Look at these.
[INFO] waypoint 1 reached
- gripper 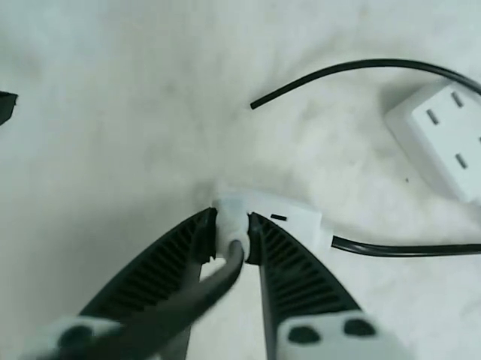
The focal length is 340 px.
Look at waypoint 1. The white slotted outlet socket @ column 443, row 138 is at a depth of 14 centimeters.
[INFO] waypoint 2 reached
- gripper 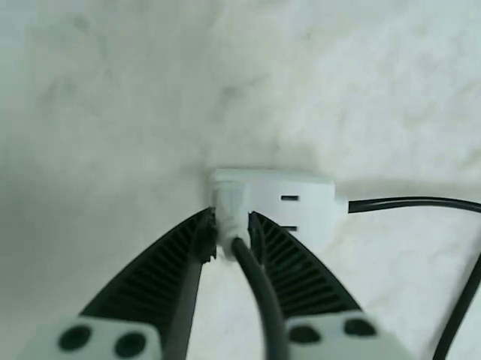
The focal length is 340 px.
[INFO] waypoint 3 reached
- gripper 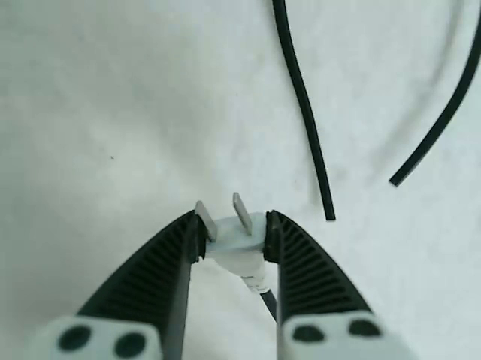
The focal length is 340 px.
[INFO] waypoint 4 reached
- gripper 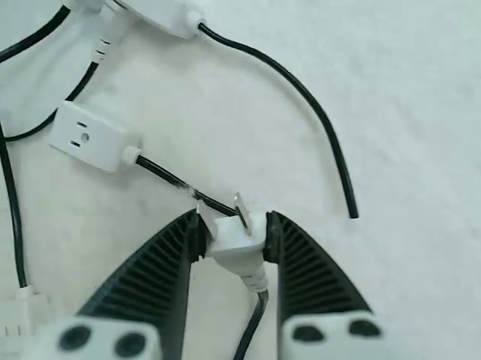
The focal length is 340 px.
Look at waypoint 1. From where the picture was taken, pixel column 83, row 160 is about 16 centimeters away.
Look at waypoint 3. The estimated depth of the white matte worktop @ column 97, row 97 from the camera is 16 centimeters.
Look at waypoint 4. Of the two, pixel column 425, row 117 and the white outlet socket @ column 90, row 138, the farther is the white outlet socket @ column 90, row 138.
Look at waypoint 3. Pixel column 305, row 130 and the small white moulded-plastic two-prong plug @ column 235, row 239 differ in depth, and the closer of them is the small white moulded-plastic two-prong plug @ column 235, row 239.
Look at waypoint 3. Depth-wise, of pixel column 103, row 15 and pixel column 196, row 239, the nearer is pixel column 196, row 239.
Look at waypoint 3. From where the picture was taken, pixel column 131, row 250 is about 19 centimeters away.
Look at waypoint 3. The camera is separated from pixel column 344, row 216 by 18 centimeters.
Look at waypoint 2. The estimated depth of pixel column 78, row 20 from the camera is 12 centimeters.
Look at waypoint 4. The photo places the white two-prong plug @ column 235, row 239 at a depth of 12 centimeters.
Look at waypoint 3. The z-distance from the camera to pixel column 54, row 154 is 17 centimeters.
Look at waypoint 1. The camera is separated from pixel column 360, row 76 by 16 centimeters.
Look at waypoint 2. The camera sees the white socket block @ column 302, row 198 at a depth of 14 centimeters.
